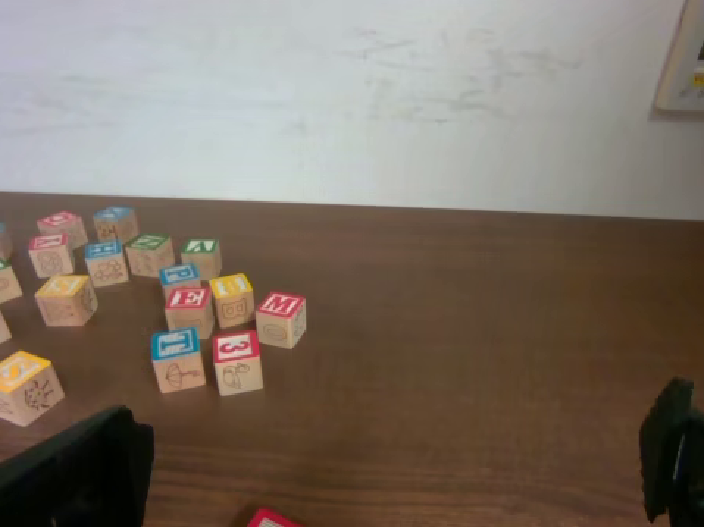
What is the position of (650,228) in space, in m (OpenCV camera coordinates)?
(0.388, -0.046, 0.599)

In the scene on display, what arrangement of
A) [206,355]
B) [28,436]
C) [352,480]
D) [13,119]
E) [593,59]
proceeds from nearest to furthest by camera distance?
[352,480]
[28,436]
[206,355]
[593,59]
[13,119]

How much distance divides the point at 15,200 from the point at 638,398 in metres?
0.73

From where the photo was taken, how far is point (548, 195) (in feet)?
2.02

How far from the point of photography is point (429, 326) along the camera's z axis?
0.41 m

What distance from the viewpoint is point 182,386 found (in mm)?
338

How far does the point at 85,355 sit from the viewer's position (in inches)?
14.49

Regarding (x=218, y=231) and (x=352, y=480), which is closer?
(x=352, y=480)

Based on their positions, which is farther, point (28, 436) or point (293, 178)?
point (293, 178)

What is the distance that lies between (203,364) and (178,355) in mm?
35

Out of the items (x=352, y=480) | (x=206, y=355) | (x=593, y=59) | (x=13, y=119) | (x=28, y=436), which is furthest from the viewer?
(x=13, y=119)

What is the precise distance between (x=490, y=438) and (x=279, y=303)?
7.26 inches

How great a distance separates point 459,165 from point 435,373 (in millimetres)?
331

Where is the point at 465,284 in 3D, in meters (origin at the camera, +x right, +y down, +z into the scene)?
(0.113, 0.020, 0.469)

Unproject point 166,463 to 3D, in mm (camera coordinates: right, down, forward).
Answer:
(-109, 119, 287)

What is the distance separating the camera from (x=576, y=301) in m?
0.45

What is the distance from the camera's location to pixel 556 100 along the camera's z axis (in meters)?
0.56

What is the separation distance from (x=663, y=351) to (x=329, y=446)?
28.7 centimetres

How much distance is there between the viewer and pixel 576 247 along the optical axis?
0.55 meters

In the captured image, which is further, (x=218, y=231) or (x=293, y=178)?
(x=293, y=178)

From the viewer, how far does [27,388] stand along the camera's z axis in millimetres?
305

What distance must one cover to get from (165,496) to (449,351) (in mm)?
220

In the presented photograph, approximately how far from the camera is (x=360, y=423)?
314mm
